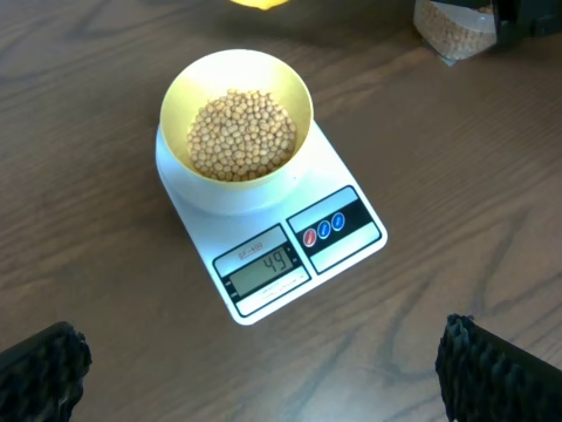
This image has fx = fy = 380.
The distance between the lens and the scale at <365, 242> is 0.34 m.
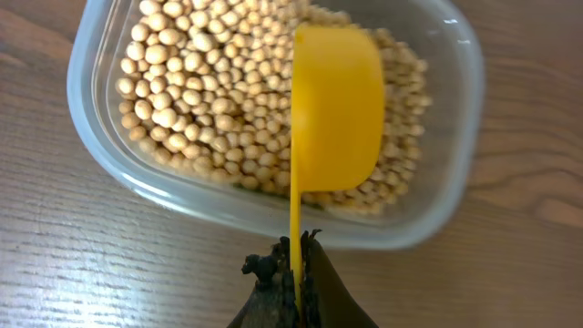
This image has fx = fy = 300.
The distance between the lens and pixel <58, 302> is 0.15 m.
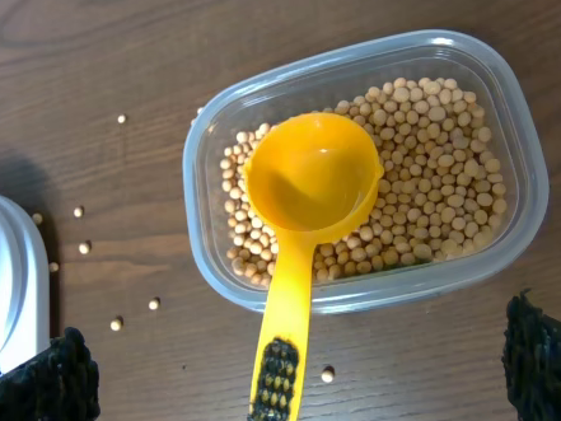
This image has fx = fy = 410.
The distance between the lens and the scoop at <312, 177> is 0.21 m.
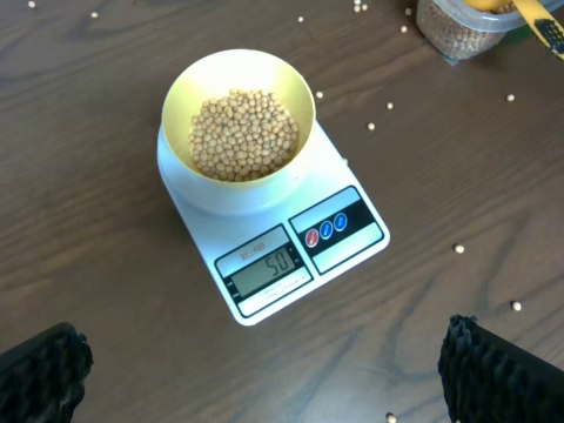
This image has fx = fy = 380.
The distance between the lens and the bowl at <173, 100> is 0.30 m.
